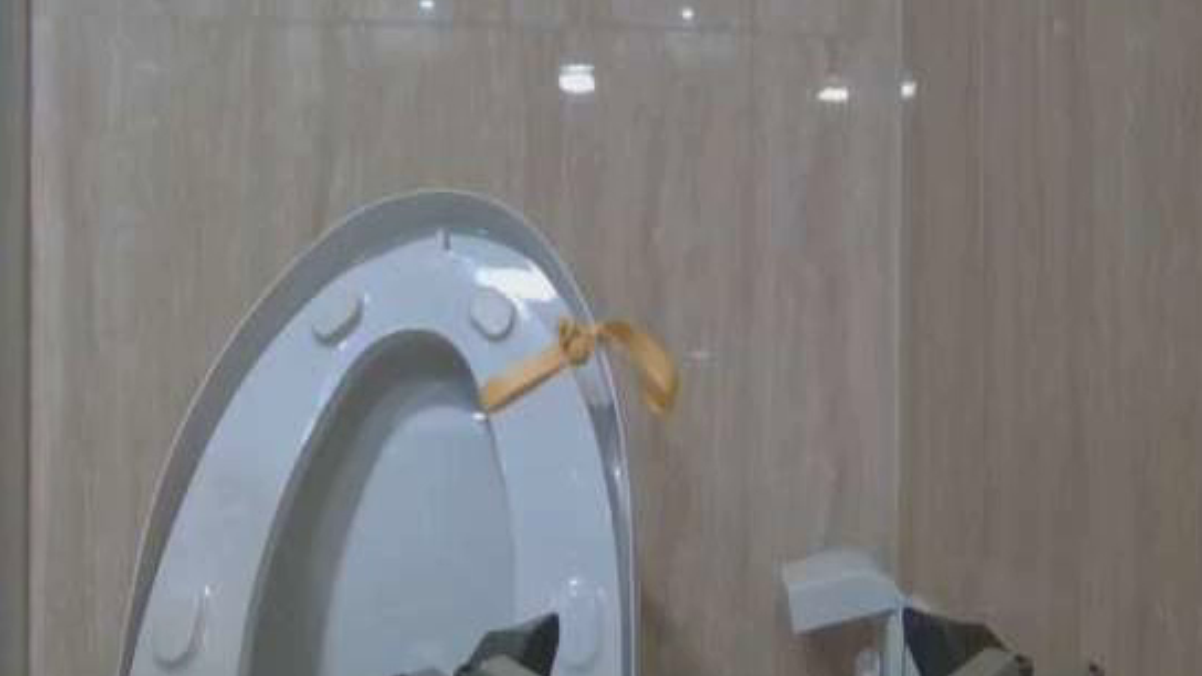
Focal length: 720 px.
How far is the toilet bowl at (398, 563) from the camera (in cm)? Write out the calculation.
Physical size ≈ 38.0 cm
Opposite edges: (138, 563), (630, 563)
Apparent size = 630 - 138 = 492 px
Depth = focal length · physical size / apparent size = 720 · 38.0 / 492 = 55.6 cm
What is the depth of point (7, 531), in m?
0.80
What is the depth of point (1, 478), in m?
0.81
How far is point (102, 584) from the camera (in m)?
0.80
